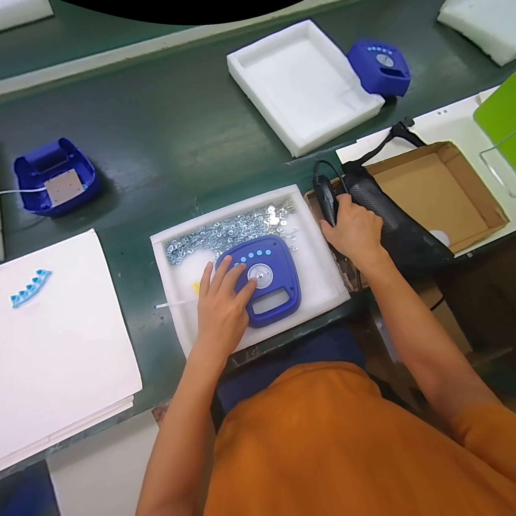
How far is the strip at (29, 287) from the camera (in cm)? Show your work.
Edge pixels: (11, 307), (49, 270)
True size: about 11.8 cm
Size in the image = sqrt((49 - 11)^2 + (307 - 270)^2) = 53 px
Focal length: about 220 px
Depth = focal length * true size / size in the image = 220 * 11.8 / 53 = 49.0 cm
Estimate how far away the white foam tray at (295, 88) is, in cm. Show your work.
Edge pixels: (268, 36), (342, 134)
True size: about 34.7 cm
Size in the image = sqrt((342 - 268)^2 + (134 - 36)^2) = 123 px
Depth = focal length * true size / size in the image = 220 * 34.7 / 123 = 62.1 cm
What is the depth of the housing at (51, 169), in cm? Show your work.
Edge pixels: (23, 206), (98, 173)
True size: about 20.0 cm
Size in the image = sqrt((98 - 23)^2 + (206 - 173)^2) = 82 px
Depth = focal length * true size / size in the image = 220 * 20.0 / 82 = 53.7 cm
